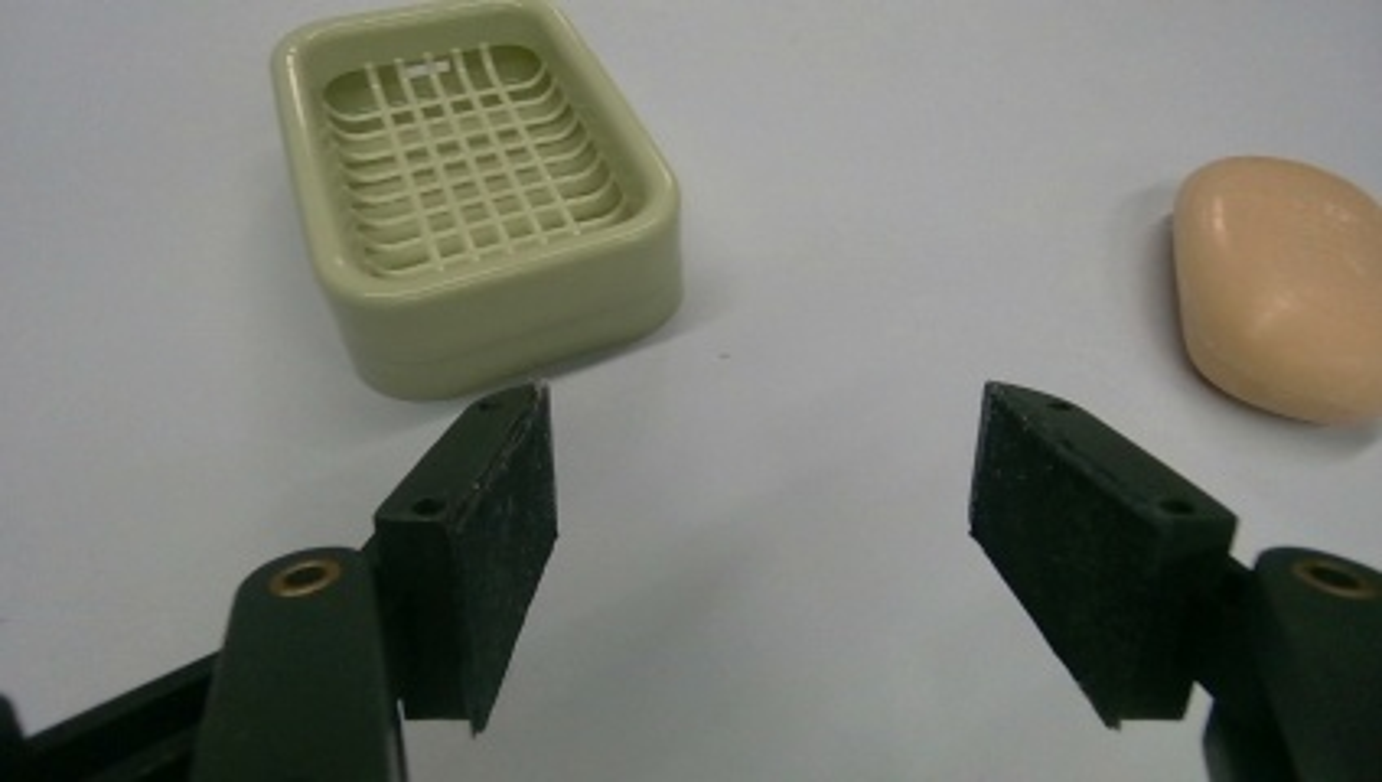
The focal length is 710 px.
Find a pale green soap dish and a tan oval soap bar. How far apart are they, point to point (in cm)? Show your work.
Pale green soap dish: pixel (480, 174), depth ≈ 19.1 cm
Tan oval soap bar: pixel (1272, 223), depth ≈ 18.6 cm
Offset in the image plane ≈ 21.1 cm
Depth offset = 19.1 − 18.6 = 0.5 cm
Distance = √(offset in the image plane² + depth offset²) = √(21.1² + 0.5²) = 21.1 cm
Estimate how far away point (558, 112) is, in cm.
20.7
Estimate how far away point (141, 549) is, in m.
0.144
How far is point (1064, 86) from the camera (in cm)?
26.4
